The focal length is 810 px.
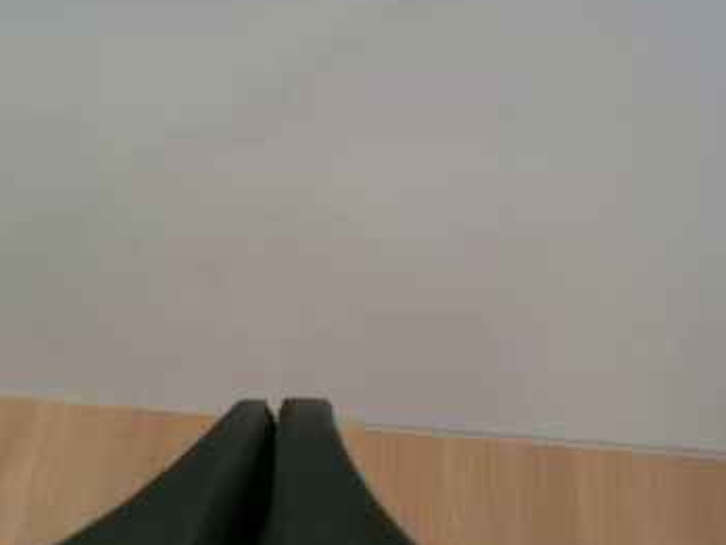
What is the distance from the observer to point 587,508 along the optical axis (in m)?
0.492

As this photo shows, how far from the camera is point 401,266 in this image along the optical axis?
41.0 cm

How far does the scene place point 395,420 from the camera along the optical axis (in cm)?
52.3

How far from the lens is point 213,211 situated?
0.394 metres

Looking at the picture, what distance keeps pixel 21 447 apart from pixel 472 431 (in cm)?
28.7

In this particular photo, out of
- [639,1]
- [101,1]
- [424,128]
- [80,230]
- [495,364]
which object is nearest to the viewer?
[639,1]

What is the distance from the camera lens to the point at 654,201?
36.2cm

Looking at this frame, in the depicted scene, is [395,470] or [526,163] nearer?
[526,163]

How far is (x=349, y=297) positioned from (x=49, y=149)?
16.7 centimetres

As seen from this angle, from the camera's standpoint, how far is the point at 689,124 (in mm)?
330

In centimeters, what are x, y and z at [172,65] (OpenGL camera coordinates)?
(-8.0, 8.6, -33.2)

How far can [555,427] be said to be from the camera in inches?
20.11

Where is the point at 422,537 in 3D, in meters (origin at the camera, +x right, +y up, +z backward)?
(0.035, -0.153, -0.481)

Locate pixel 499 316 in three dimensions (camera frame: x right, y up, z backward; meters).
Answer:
(0.073, -0.023, -0.432)

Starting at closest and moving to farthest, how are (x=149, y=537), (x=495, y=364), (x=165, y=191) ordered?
(x=149, y=537), (x=165, y=191), (x=495, y=364)

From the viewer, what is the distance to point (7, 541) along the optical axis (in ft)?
1.582

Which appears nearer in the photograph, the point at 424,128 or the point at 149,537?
the point at 149,537

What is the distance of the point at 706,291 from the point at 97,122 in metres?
0.303

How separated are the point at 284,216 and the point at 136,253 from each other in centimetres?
8.8

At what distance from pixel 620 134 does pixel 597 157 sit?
15mm

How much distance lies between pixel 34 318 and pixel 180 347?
0.284 feet

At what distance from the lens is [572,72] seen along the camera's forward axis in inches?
12.44
